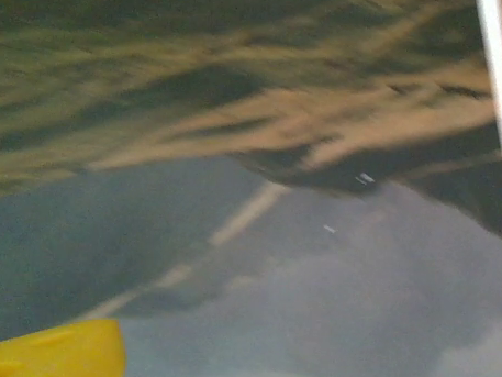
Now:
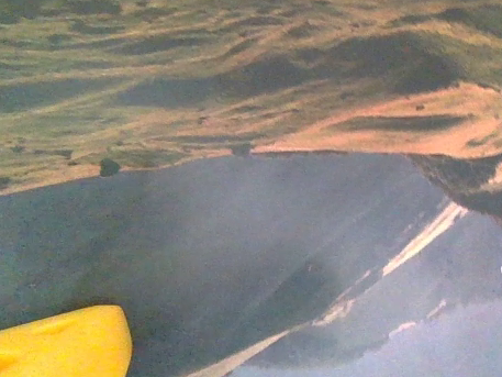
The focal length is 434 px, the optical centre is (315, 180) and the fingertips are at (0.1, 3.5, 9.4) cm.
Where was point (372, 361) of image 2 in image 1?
[213, 308]
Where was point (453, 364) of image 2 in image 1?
[290, 306]
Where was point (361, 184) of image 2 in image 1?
[190, 179]
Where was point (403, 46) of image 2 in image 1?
[210, 74]
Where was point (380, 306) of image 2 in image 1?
[213, 267]
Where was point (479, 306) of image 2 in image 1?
[310, 259]
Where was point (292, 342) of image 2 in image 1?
[143, 301]
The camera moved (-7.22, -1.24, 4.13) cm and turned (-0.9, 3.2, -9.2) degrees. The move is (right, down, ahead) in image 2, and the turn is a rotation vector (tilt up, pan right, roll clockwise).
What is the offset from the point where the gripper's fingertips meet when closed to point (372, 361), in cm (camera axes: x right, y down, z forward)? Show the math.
In image 1: (213, 308)
Lens distortion: small
Corrected for the turn = (213, 308) rotated by (0.9, -3.2, 9.2) degrees = (169, 283)
Disparity in x = 169 - 372 = -203 px
Pixels from centre = 169 - 315 = -146 px
Depth = (focal length × move right - pixels from centre × move ahead) / disparity = (434 × (-7.22) - (-146) × 4.13) / (-203) = (-3133.48 - (-602.98)) / (-203) = -2530.5 / (-203) = 12.5 cm
Right of the camera = (x - centre x) × depth / focal length = (372 - 315) × 12.5 / 434 = 1.6 cm
Down from the camera = (y - centre y) × depth / focal length = (361 - 180) × 12.5 / 434 = 5.2 cm
Offset = (right, down, depth) - fingertips = (1.6, 5.2, 12.5) - (0.1, 3.5, 9.4) = (1.5, 1.7, 3.1) cm
Between the fingers? no
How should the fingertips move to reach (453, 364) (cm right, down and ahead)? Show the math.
In image 1: (290, 306)
Lens distortion: small
Corrected for the turn = (290, 306) rotated by (0.9, -3.2, 9.2) degrees = (246, 292)
Disparity in x = 246 - 453 = -207 px
Pixels from centre = 246 - 315 = -69 px
Depth = (focal length × move right - pixels from centre × move ahead) / disparity = (434 × (-7.22) - (-69) × 4.13) / (-207) = (-3133.48 - (-284.97)) / (-207) = -2848.51 / (-207) = 13.8 cm
Right of the camera = (x - centre x) × depth / focal length = (453 - 315) × 13.8 / 434 = 4.4 cm
Down from the camera = (y - centre y) × depth / focal length = (364 - 180) × 13.8 / 434 = 5.9 cm
Offset = (right, down, depth) - fingertips = (4.4, 5.9, 13.8) - (0.1, 3.5, 9.4) = (4.3, 2.4, 4.4) cm
Between the fingers? no
